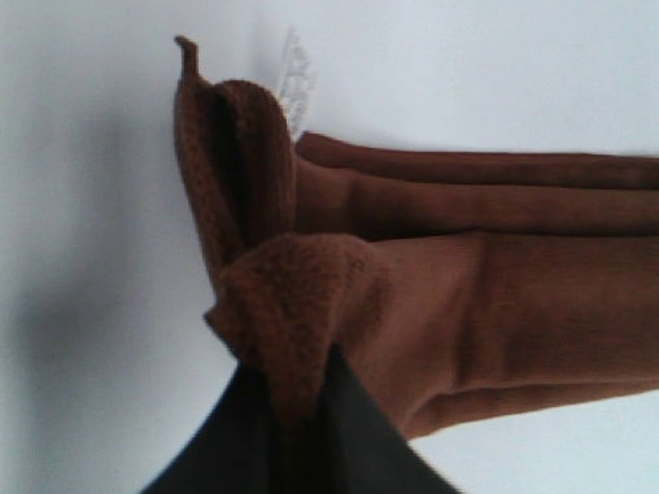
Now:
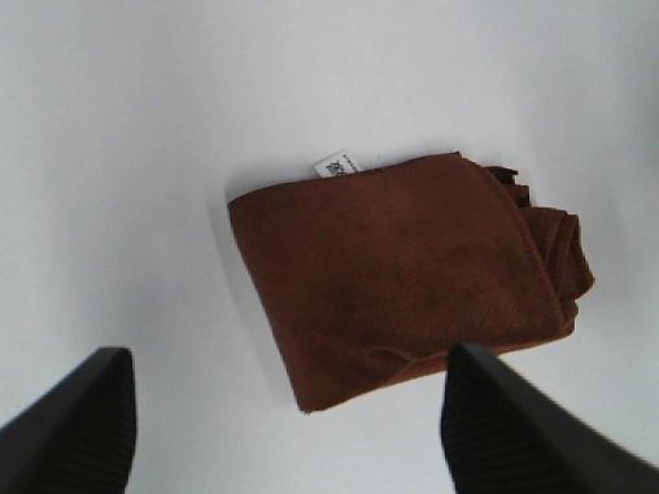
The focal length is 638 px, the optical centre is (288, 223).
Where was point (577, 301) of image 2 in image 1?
out of view
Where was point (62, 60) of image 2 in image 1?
out of view
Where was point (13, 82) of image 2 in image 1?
out of view
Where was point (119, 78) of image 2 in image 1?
out of view
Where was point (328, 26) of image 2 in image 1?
out of view
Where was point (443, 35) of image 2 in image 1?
out of view
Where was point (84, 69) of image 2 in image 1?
out of view
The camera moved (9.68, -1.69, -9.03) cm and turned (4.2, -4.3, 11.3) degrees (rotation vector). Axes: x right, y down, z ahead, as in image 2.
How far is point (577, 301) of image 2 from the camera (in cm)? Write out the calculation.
Same point in image 1: out of view, so can't triangulate
Depth ≈ 39.4 cm
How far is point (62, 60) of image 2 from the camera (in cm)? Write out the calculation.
Same point in image 1: out of view, so can't triangulate
Depth ≈ 33.6 cm
